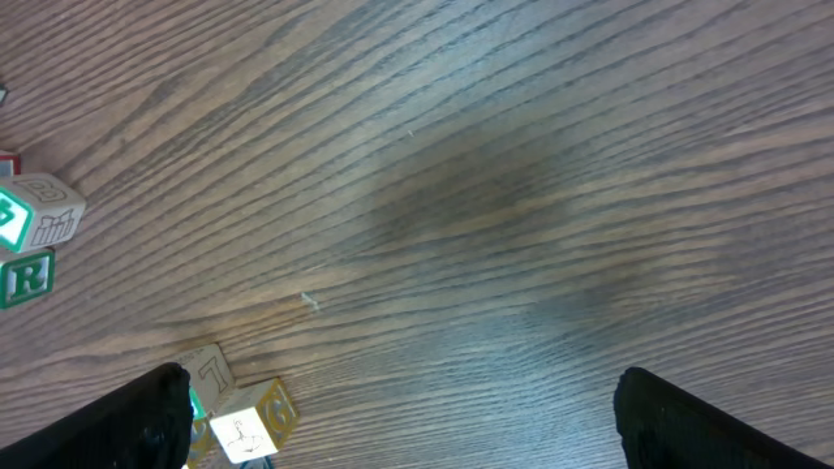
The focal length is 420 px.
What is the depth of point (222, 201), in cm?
22.8
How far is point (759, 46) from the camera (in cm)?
17.4
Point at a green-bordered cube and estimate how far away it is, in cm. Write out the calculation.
Location: (42, 206)
Opposite edges: (43, 173), (43, 246)
Size in the image = 246 - 173 = 73 px
True size ≈ 4.1 cm
Distance from the camera = focal length · true size / size in the image = 420 · 4.1 / 73 = 23.6 cm
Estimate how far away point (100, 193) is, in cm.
23.8
